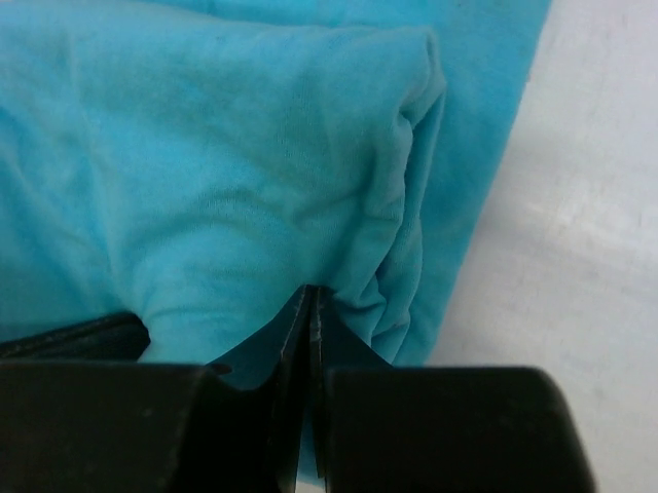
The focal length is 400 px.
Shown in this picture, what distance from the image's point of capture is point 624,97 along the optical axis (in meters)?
0.119

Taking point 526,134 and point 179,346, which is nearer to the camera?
point 526,134

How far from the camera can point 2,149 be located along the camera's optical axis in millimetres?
167

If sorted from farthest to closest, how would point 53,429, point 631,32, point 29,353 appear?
point 29,353 → point 631,32 → point 53,429

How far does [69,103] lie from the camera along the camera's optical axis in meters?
0.151

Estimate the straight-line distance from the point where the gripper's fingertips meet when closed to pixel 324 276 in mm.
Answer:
13

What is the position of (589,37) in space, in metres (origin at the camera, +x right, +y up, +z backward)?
(0.078, 0.065, -0.120)

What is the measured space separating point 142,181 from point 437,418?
5.62 inches

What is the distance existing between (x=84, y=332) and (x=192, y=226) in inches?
2.54

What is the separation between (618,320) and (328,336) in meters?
0.096

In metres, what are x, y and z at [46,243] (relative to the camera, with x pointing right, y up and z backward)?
(-0.122, 0.004, -0.172)

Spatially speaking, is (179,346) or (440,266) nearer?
(440,266)

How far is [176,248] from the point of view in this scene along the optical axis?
0.151 m

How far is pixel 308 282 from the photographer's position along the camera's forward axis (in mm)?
143

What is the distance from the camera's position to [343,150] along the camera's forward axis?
0.124m

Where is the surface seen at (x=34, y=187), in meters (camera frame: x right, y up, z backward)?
(-0.125, 0.028, -0.168)

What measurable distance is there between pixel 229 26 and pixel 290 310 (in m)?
0.095

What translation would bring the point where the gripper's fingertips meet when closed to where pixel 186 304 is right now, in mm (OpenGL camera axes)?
(-48, -3, -4)

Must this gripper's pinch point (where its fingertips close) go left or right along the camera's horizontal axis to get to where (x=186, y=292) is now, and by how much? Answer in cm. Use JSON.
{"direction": "left", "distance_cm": 4.8}

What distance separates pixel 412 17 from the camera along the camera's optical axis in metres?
0.128

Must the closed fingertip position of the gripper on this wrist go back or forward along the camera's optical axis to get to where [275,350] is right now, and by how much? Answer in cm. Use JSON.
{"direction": "back", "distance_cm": 6.1}

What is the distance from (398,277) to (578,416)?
0.249 ft

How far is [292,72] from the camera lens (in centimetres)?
12.1

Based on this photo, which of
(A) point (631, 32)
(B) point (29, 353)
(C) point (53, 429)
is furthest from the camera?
(B) point (29, 353)

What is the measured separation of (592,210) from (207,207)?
128 mm

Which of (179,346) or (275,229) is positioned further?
(179,346)

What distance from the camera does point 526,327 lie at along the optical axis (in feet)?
0.443
